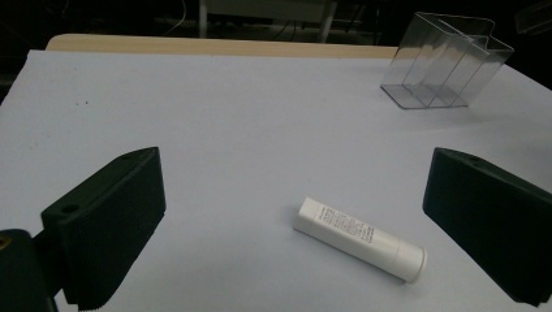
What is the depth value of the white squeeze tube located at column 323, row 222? About 20.2 cm.
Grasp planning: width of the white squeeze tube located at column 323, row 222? About 2.3 cm, judging by the image.
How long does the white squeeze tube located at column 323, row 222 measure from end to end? I make the white squeeze tube located at column 323, row 222 about 9.1 cm.
